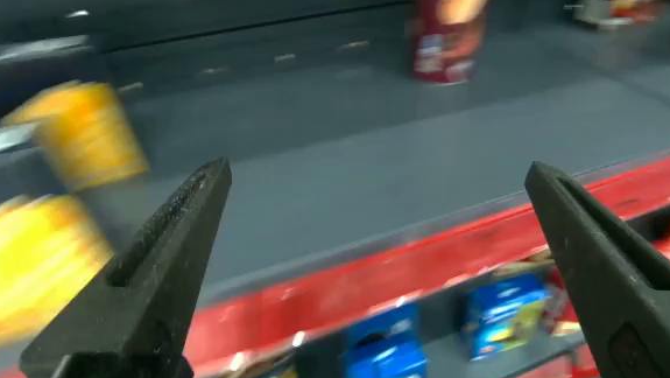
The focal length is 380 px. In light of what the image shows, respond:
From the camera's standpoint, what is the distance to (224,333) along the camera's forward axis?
25.4 cm

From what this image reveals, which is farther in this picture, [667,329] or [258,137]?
[258,137]

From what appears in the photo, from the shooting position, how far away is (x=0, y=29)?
0.367 metres

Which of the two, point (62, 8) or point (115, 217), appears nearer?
point (115, 217)

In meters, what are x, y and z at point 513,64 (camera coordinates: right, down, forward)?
(0.222, -0.154, 0.467)

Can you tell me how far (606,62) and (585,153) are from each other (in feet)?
0.732

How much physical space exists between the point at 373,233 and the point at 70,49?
24.4cm

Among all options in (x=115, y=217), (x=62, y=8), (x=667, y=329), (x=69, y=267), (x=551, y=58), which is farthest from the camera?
(x=551, y=58)

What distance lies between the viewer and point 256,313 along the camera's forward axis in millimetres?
257

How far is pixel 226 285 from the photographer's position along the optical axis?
24.8 centimetres

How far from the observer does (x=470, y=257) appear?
0.289m

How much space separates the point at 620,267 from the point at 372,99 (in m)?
0.352

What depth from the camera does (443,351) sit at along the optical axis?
57.8 cm

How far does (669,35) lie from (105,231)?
724 mm

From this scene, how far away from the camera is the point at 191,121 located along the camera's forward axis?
39.5 cm

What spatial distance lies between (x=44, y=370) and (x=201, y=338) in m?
0.203

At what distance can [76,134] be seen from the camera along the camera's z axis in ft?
0.991

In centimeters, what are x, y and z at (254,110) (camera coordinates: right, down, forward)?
(-8.2, -8.2, 40.5)

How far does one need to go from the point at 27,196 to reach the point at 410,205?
228 mm

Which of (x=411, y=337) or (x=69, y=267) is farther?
(x=411, y=337)

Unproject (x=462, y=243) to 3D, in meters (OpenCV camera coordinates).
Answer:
(0.096, 0.041, 0.284)

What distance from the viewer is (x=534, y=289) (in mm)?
518

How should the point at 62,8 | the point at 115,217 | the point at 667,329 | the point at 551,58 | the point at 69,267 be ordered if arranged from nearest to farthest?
the point at 667,329
the point at 69,267
the point at 115,217
the point at 62,8
the point at 551,58
